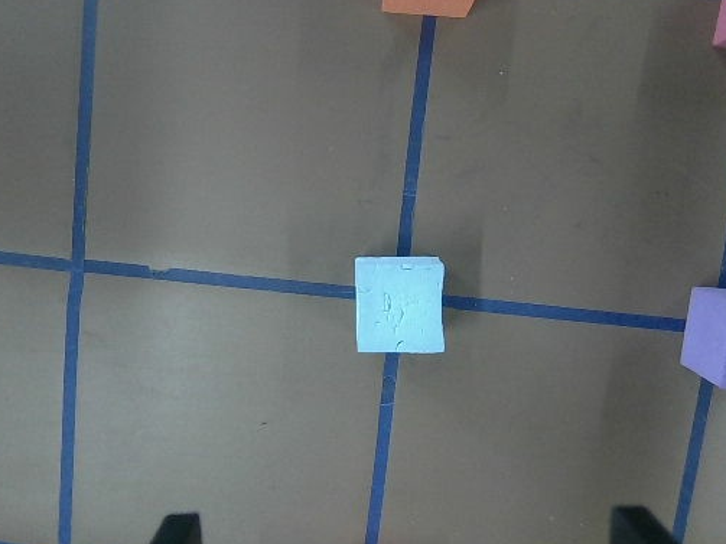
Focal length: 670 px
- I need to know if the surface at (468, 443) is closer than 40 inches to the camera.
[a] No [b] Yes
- [b] Yes
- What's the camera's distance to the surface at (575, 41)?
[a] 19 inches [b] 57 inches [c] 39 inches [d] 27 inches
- [a] 19 inches
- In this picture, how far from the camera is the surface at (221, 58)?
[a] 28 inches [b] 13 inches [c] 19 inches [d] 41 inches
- [c] 19 inches
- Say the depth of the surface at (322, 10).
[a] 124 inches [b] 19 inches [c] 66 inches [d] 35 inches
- [b] 19 inches
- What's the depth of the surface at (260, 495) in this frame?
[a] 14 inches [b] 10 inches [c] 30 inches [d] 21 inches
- [d] 21 inches
